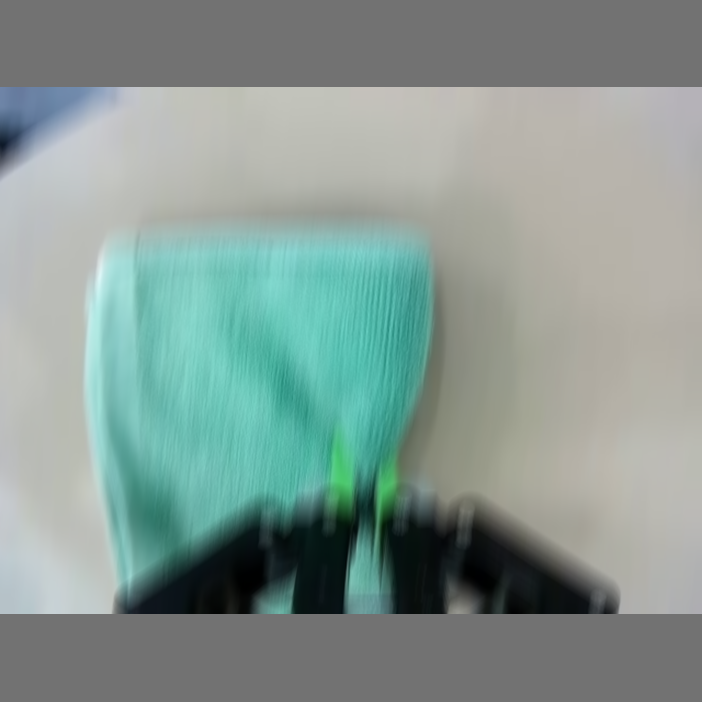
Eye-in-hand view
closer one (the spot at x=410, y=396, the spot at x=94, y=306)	spot at x=410, y=396
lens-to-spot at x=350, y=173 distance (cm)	14.7
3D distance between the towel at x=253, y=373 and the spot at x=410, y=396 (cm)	5.8
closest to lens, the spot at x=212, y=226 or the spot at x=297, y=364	spot at x=297, y=364
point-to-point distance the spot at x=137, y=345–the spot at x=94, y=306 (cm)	2.9
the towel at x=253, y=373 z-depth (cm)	14.4
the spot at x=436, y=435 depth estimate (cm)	16.2
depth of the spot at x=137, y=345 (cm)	15.2
